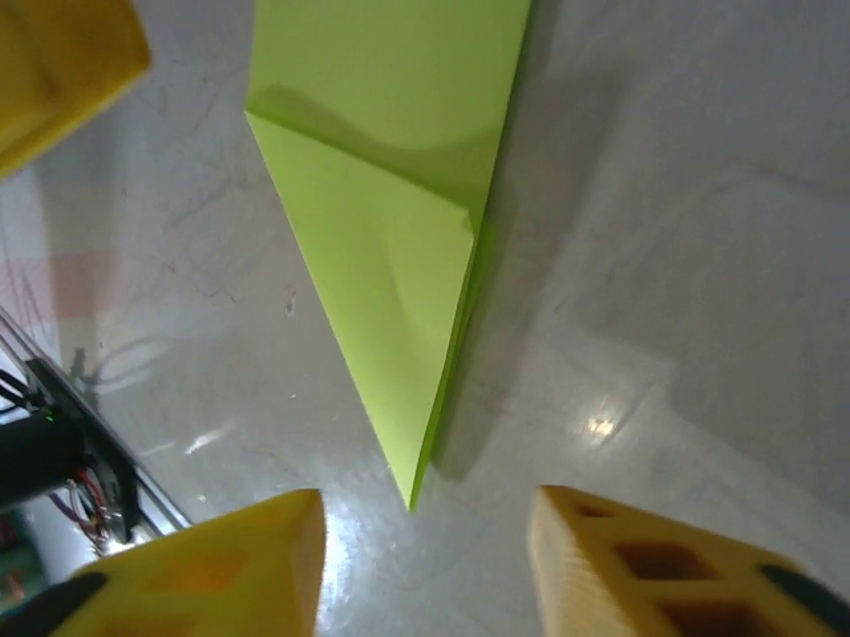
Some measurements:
Operator: How far are the pincers' tips from the narrow lime paper plane?
[A] 397 mm [B] 203 mm [C] 53 mm [D] 104 mm
Robot: D
